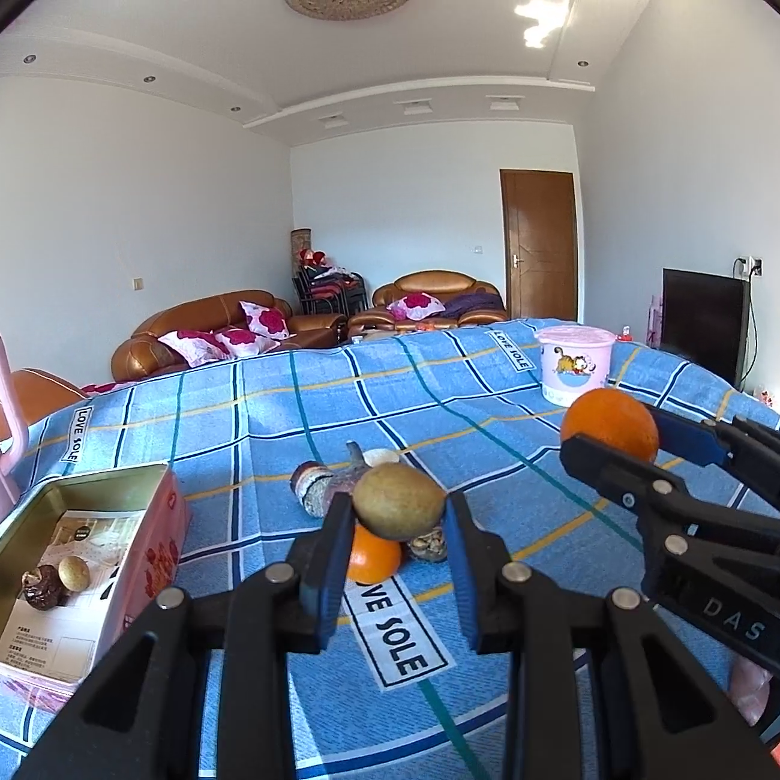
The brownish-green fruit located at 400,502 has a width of 2.7 centimeters.
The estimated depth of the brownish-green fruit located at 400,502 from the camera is 10.8 centimeters.
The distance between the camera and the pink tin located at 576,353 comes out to 37.7 centimeters.
